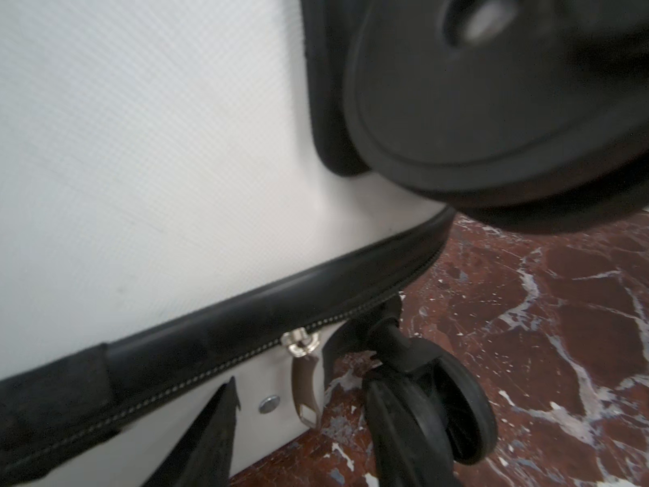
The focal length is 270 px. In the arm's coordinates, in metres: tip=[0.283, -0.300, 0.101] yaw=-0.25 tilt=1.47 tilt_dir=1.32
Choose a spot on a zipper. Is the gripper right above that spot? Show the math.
Zipper: at (296, 341)
Going straight down, the gripper lands: below the image
Gap right in the image: about -0.001 m
Gap up in the image: about 0.006 m
Image right, in the arm's axes = (cos(yaw), sin(yaw)) = (cos(-0.25), sin(-0.25)) = (0.969, -0.247)
Image up, in the arm's axes = (-sin(yaw), cos(yaw)) = (0.247, 0.969)
Move = gap right * image right + gap up * image up = -0.001 * (0.969, -0.247) + 0.006 * (0.247, 0.969) = (0.001, 0.006) m
New position = tip + move = (0.283, -0.300) + (0.001, 0.006) = (0.284, -0.294) m
Length of the move = sqrt(0.001^2 + 0.006^2) = 0.006 m
Lined up (within 0.02 m)? 0.006 < 0.02, so yes
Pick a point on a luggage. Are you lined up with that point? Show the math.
Luggage: at (83, 169)
Going straight down, the gripper lands: below the image
Gap right in the image: about -0.040 m
Gap up in the image: about 0.000 m
Image right, in the arm's axes = (cos(yaw), sin(yaw)) = (cos(-0.25), sin(-0.25)) = (0.969, -0.247)
Image up, in the arm's axes = (-sin(yaw), cos(yaw)) = (0.247, 0.969)
Move = gap right * image right + gap up * image up = -0.040 * (0.969, -0.247) + 0.000 * (0.247, 0.969) = (-0.039, 0.010) m
New position = tip + move = (0.283, -0.300) + (-0.039, 0.010) = (0.244, -0.290) m
Length of the move = sqrt((-0.039)^2 + 0.010^2) = 0.040 m
Lined up (within 0.02 m)? 0.040 >= 0.02, so no
